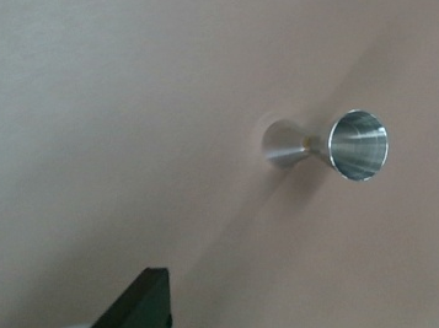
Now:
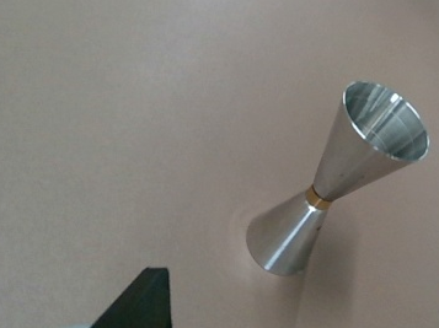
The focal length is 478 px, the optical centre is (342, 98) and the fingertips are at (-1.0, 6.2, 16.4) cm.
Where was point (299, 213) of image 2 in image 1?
[296, 145]
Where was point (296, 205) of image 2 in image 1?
[297, 139]
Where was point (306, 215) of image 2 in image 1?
[299, 149]
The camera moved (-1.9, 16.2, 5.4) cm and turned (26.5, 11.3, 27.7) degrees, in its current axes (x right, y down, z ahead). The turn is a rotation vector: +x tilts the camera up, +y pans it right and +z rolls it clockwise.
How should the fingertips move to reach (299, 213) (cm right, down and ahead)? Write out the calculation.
Same point in image 1: (296, 145)
Lens distortion: small
Corrected for the turn = (296, 145) rotated by (-26.5, -11.3, -27.7) degrees = (277, 443)
Disparity in y = 443 - 213 = 230 px
Pixels from centre = 443 - 98 = 345 px
Depth = (focal length × move down - pixels from centre × move ahead) / disparity = (478 × 16.2 - 345 × 5.4) / 230 = (7743.6 - 1863) / 230 = 5880.6 / 230 = 25.6 cm
Right of the camera = (x - centre x) × depth / focal length = (299 - 342) × 25.6 / 478 = -2.3 cm
Down from the camera = (y - centre y) × depth / focal length = (213 - 98) × 25.6 / 478 = 6.2 cm
Offset = (right, down, depth) - fingertips = (-2.3, 6.2, 25.6) - (-1.0, 6.2, 16.4) = (-1.3, 0.0, 9.2) cm
If I closed now, would that point be between the fingertips? no
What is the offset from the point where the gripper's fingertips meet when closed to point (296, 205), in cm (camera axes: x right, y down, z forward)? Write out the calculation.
Same point in image 1: (297, 139)
Lens distortion: small
Corrected for the turn = (297, 139) rotated by (-26.5, -11.3, -27.7) degrees = (275, 435)
Disparity in y = 435 - 205 = 230 px
Pixels from centre = 435 - 98 = 337 px
Depth = (focal length × move down - pixels from centre × move ahead) / disparity = (478 × 16.2 - 337 × 5.4) / 230 = (7743.6 - 1819.8) / 230 = 5923.8 / 230 = 25.8 cm
Right of the camera = (x - centre x) × depth / focal length = (296 - 342) × 25.8 / 478 = -2.5 cm
Down from the camera = (y - centre y) × depth / focal length = (205 - 98) × 25.8 / 478 = 5.8 cm
Offset = (right, down, depth) - fingertips = (-2.5, 5.8, 25.8) - (-1.0, 6.2, 16.4) = (-1.5, -0.4, 9.4) cm
If I closed now, would that point be between the fingertips? no
